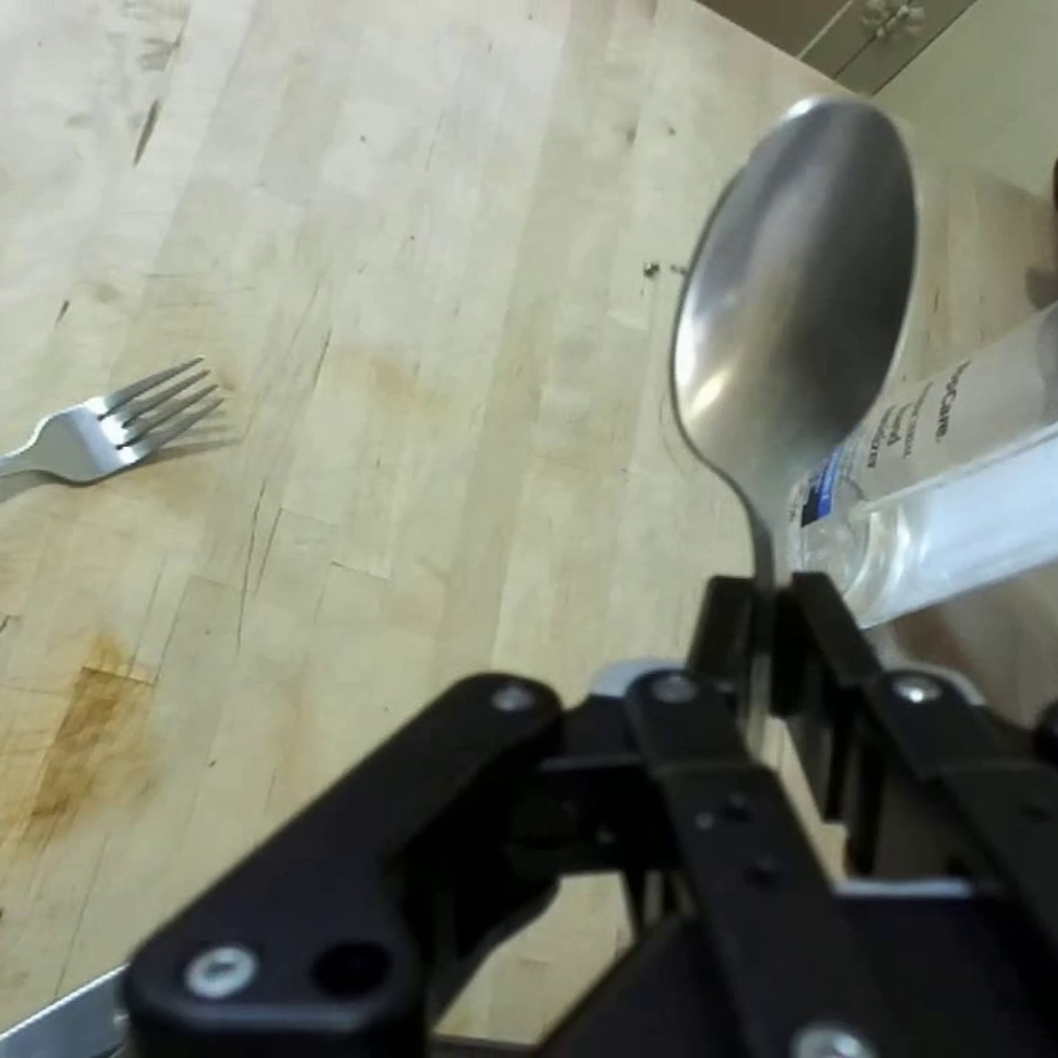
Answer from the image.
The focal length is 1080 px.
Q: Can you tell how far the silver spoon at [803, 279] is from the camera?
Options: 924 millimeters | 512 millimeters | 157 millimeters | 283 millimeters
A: 157 millimeters
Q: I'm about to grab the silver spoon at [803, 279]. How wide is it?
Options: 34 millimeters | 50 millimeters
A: 34 millimeters
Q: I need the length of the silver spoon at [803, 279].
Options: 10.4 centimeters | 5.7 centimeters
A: 5.7 centimeters
